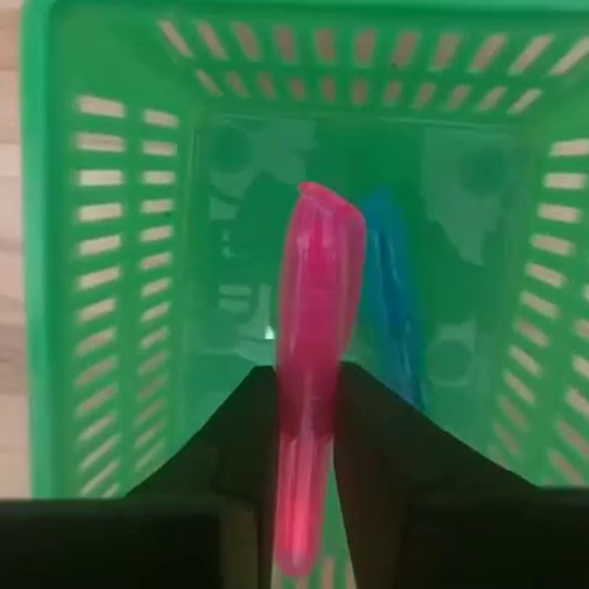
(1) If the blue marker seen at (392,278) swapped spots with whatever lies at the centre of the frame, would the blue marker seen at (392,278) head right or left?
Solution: Left
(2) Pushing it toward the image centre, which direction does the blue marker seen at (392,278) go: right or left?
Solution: Left
